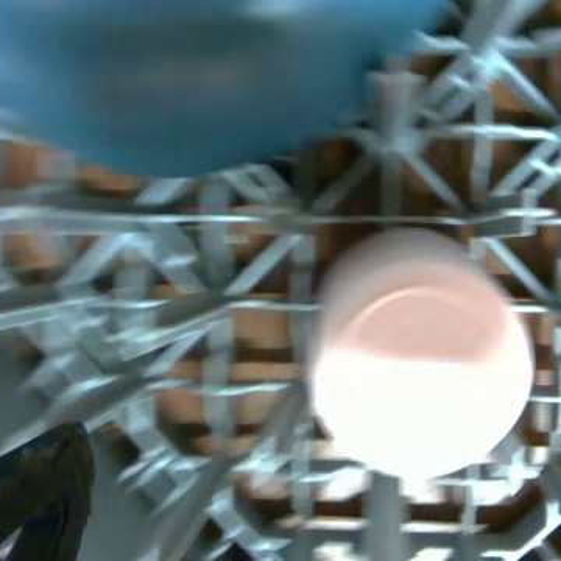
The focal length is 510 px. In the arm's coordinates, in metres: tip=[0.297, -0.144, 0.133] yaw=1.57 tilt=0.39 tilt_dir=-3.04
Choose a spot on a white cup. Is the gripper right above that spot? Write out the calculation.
White cup: at (423, 352)
Spot straight below the gripper: (363, 398)
Offset right in the picture ≈ 0.016 m
Offset up in the picture ≈ 0.013 m
Picture right, in the arm's axes = (cos(yaw), sin(yaw)) = (cos(1.57), sin(1.57)) = (0.001, 1.000)
Picture up, in the arm's axes = (-sin(yaw), cos(yaw)) = (-1.000, 0.001)
Move = offset right × picture right + offset up × picture up = 0.016 × (0.001, 1.000) + 0.013 × (-1.000, 0.001) = (-0.013, 0.016) m
New position = tip + move = (0.297, -0.144) + (-0.013, 0.016) = (0.284, -0.128) m
Length of the move = √((-0.013)² + 0.016²) = 0.021 m
Lined up (within 0.02 m)? 0.021 ≥ 0.02, so no
